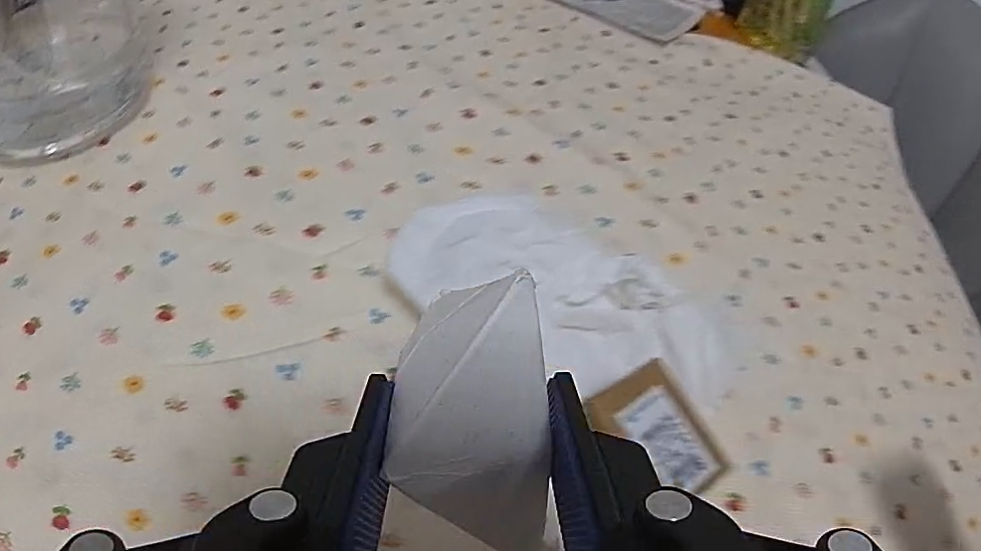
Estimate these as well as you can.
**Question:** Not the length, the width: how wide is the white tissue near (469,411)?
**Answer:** 3 cm

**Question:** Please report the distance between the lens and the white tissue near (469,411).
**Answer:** 10 cm

